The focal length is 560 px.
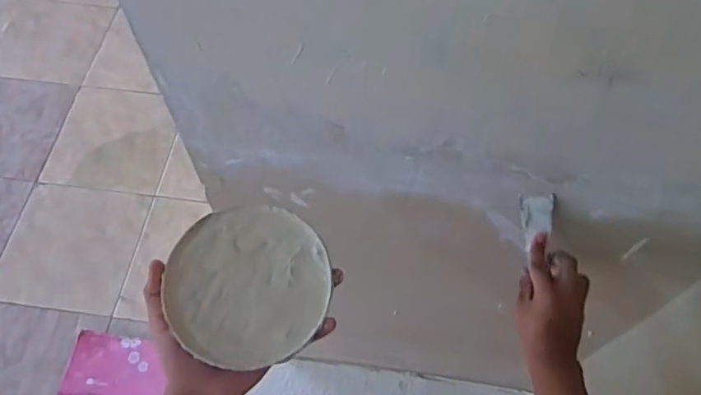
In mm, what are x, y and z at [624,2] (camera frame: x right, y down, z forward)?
(204, -146, 421)

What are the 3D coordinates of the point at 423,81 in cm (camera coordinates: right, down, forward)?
(6.8, -10.7, 52.4)

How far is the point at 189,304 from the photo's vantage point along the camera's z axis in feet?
1.65

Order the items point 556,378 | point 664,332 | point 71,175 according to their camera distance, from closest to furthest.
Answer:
point 556,378 → point 664,332 → point 71,175

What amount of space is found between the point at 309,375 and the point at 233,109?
1079 millimetres

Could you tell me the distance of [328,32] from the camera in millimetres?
486

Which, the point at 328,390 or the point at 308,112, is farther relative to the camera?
the point at 328,390

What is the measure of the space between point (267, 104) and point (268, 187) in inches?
6.88

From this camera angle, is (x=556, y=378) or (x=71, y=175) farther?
(x=71, y=175)

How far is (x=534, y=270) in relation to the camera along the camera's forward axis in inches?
27.42

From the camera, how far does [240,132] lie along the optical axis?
0.63m

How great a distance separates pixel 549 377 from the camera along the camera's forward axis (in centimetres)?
63.1

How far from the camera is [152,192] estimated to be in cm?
176.0

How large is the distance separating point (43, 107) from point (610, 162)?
189.6cm

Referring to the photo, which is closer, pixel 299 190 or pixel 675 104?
pixel 675 104

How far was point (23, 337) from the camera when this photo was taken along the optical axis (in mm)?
1534

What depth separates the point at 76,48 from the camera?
215.6cm

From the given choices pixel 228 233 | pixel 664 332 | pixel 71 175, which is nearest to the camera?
pixel 228 233

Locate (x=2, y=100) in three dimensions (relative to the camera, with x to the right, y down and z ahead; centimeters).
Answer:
(-116.7, -32.5, 189.6)

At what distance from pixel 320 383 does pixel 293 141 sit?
1.02 metres

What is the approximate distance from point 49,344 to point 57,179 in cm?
54.6

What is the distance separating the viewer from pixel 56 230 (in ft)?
5.60

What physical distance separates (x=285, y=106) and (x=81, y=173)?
145.1 cm
